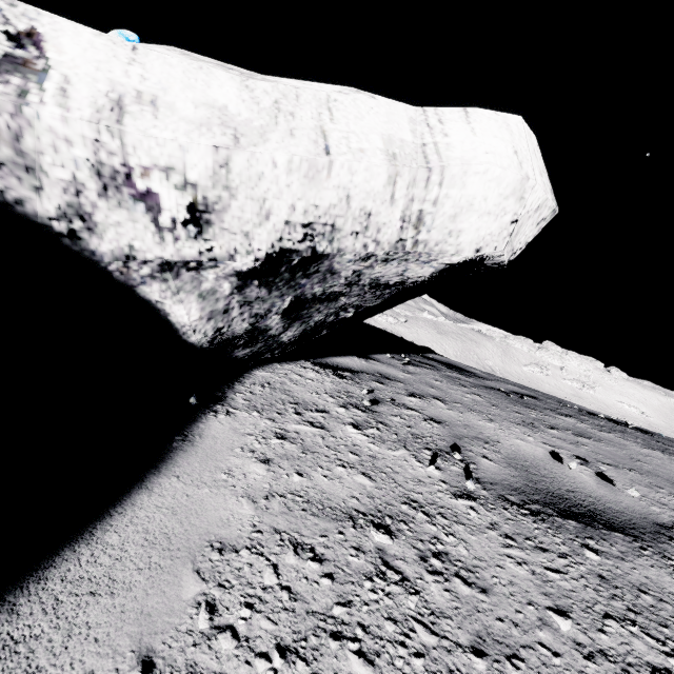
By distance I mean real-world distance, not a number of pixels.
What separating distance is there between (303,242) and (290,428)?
1.14 metres

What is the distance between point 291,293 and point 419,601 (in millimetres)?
1820

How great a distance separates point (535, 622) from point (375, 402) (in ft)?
5.74

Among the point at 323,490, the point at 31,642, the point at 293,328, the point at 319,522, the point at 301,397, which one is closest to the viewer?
the point at 31,642

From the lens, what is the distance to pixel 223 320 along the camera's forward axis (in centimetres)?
229

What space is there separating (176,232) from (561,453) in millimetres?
3017

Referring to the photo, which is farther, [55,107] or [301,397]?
[301,397]

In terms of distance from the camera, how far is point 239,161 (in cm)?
170

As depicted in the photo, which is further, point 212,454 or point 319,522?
point 212,454

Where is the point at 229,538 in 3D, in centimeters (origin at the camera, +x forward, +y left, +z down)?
(118, 38, 71)

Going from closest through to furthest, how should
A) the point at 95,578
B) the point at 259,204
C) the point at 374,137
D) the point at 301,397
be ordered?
the point at 95,578 < the point at 259,204 < the point at 374,137 < the point at 301,397

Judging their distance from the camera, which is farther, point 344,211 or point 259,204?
point 344,211

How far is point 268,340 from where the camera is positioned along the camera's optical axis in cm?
278

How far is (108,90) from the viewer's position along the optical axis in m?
1.56

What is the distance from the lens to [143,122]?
5.14 ft

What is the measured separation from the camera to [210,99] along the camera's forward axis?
176cm

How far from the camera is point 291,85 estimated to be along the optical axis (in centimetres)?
201

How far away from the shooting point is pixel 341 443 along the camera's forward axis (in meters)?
2.00

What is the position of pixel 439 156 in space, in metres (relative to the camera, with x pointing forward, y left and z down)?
(2.07, -0.63, -1.11)

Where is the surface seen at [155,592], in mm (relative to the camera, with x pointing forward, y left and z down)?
(953, 514, 722)

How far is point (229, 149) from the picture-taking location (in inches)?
65.5

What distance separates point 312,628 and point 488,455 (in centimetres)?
169

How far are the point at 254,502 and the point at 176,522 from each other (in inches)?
11.6
